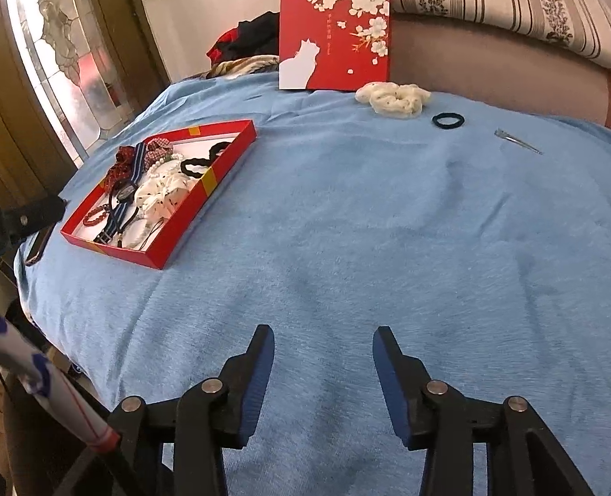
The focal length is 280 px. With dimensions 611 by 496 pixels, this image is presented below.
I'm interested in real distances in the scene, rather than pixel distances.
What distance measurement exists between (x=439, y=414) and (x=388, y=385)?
2.7 centimetres

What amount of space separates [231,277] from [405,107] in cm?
36.7

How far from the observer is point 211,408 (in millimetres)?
67

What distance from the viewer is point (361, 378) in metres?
0.169

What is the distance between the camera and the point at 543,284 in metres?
0.179

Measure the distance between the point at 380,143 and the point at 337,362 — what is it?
0.942 ft

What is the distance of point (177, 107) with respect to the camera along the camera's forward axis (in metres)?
0.626

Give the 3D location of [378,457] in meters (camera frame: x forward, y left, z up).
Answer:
(0.133, -0.043, -0.129)

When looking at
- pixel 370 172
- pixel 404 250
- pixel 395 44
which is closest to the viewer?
pixel 404 250

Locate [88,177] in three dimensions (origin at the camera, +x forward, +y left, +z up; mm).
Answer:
(496, 510, 168)

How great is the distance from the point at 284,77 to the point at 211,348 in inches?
22.00

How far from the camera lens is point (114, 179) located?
0.386 meters

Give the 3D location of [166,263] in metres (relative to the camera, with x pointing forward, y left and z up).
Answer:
(0.274, 0.149, -0.015)

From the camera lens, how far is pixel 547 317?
16.0cm

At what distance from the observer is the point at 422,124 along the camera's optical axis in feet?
1.228

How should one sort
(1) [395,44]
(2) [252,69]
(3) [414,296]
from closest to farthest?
(3) [414,296] → (1) [395,44] → (2) [252,69]

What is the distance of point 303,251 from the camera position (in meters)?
0.250

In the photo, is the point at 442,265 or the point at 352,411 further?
the point at 442,265

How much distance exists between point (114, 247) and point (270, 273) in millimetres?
194

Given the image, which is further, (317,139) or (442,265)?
(317,139)

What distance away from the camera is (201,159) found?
36.9 centimetres

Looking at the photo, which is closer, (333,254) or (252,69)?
(333,254)

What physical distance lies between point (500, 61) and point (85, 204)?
0.843 meters
